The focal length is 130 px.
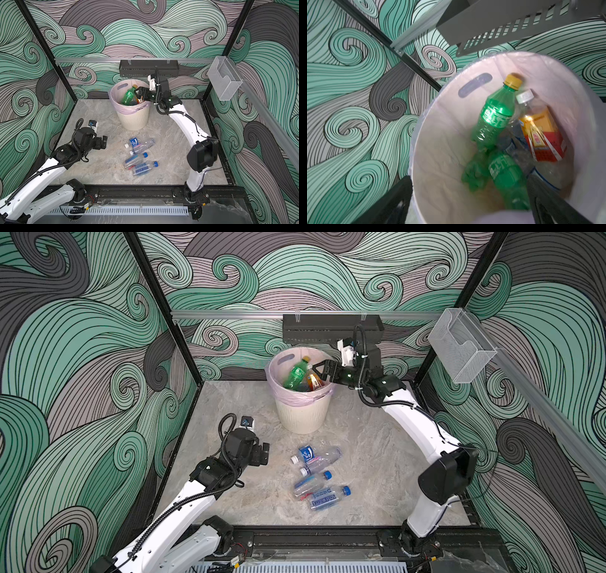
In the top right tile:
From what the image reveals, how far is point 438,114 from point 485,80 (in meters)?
0.128

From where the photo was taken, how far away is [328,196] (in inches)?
21.53

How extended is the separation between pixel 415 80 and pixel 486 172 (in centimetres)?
61.1

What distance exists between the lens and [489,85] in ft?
0.921

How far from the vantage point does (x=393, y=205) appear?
78 millimetres

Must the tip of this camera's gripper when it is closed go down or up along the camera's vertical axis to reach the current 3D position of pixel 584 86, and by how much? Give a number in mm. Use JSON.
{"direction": "up", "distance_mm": 72}

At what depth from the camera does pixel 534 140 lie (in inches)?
9.28

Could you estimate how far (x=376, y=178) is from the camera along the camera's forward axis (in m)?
0.647

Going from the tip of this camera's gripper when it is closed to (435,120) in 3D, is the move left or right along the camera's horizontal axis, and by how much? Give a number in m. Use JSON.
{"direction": "left", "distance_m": 0.053}

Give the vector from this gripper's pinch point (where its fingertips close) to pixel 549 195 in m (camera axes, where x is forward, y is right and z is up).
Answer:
(-0.028, 0.044, 0.004)

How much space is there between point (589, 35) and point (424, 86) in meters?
0.703

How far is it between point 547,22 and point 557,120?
174 millimetres

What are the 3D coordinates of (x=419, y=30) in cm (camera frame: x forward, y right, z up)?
(44.4, -12.4, 26.1)

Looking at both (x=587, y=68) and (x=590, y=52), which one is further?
(x=587, y=68)

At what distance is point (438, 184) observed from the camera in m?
0.236

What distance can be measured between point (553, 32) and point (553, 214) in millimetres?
352

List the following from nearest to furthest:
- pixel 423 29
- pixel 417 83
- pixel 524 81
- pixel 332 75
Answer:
pixel 524 81 → pixel 423 29 → pixel 332 75 → pixel 417 83

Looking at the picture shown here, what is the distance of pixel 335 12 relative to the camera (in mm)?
512

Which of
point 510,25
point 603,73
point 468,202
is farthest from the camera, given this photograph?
point 603,73

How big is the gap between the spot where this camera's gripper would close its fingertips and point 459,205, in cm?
17.1

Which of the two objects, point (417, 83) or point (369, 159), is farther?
point (417, 83)

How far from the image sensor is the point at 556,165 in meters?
0.227

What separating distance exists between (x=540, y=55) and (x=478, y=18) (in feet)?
0.305

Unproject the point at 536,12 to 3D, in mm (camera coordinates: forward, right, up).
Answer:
(122, 83, 96)

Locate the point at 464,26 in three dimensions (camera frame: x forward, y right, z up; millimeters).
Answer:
(180, 13, 115)

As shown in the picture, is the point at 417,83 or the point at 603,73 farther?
the point at 417,83

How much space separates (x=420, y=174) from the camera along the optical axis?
0.726 feet
